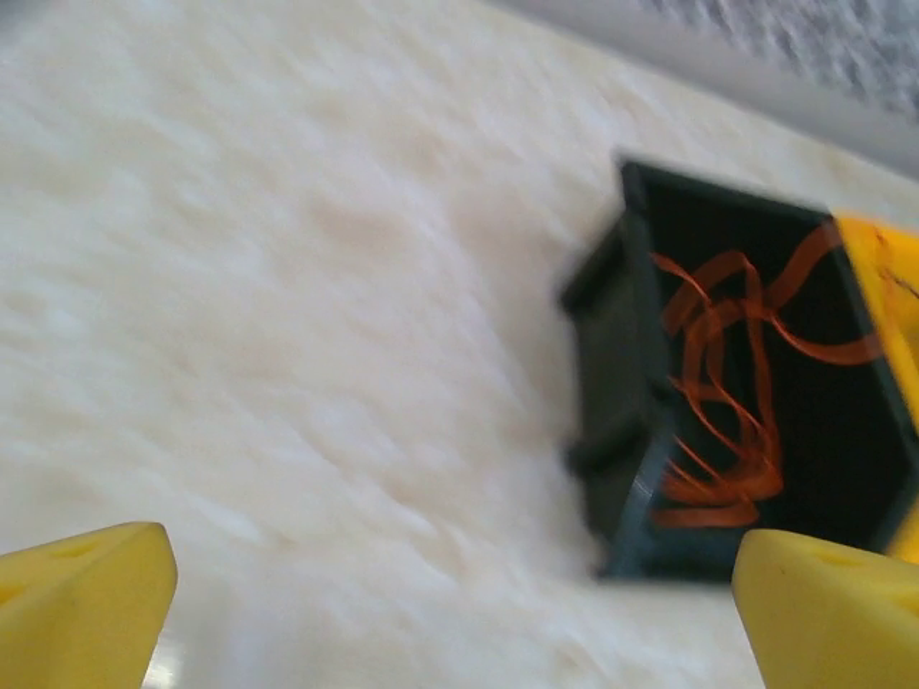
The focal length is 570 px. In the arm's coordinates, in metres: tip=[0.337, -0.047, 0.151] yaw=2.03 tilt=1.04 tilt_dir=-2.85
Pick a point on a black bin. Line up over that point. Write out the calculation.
Black bin: at (847, 434)
Going straight down, the gripper lands at: (351, 633)
Offset right in the picture ≈ 0.202 m
Offset up in the picture ≈ 0.079 m
Picture right, in the arm's axes = (cos(yaw), sin(yaw)) = (cos(2.03), sin(2.03)) = (-0.443, 0.896)
Picture up, in the arm's axes = (-sin(yaw), cos(yaw)) = (-0.896, -0.443)
Move = offset right × picture right + offset up × picture up = 0.202 × (-0.443, 0.896) + 0.079 × (-0.896, -0.443) = (-0.160, 0.146) m
Goal = tip + move = (0.337, -0.047) + (-0.160, 0.146) = (0.177, 0.099) m
Distance to move = √((-0.160)² + 0.146²) = 0.217 m
Lined up before the move (within 0.02 m)? 0.217 ≥ 0.02, so no
